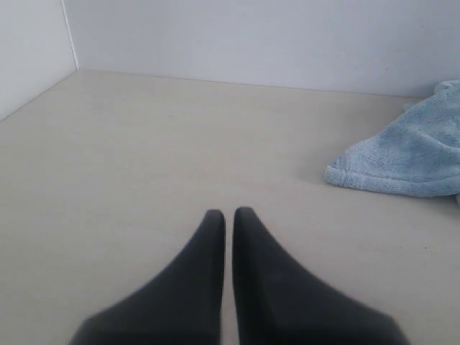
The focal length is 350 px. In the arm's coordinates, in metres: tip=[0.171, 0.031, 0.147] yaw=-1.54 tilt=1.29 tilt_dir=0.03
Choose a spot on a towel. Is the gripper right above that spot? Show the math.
Towel: pixel (406, 154)
Spot straight below the gripper: below the image
Error right in the image ~ 0.228 m
Error up in the image ~ 0.291 m
Image right, in the arm's axes = (cos(yaw), sin(yaw)) = (cos(-1.54), sin(-1.54)) = (0.031, -1.000)
Image up, in the arm's axes = (-sin(yaw), cos(yaw)) = (1.000, 0.031)
Move = error right * image right + error up * image up = 0.228 * (0.031, -1.000) + 0.291 * (1.000, 0.031) = (0.298, -0.219) m
Target = tip + move = (0.171, 0.031) + (0.298, -0.219) = (0.469, -0.188) m
Distance to move = sqrt(0.298**2 + (-0.219)**2) = 0.370 m
Lined up (within 0.02 m)? 0.370 >= 0.02, so no
